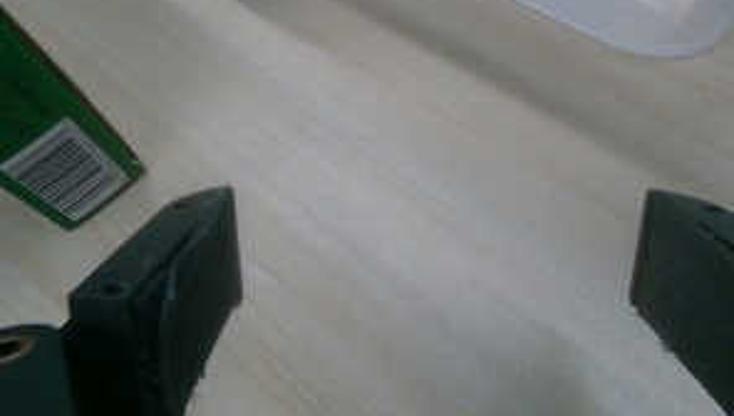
distance camera to the surface at (437, 323) - 0.138 m
distance camera to the surface at (474, 276) - 0.143 m
distance camera to the surface at (92, 157) - 0.145 m
distance camera to the surface at (145, 80) - 0.181 m
distance camera to the surface at (105, 53) - 0.187 m
distance camera to the surface at (549, 186) - 0.153 m
the surface at (479, 130) camera range - 0.163 m
the surface at (92, 157) ↔ the surface at (437, 323) distance - 0.101 m
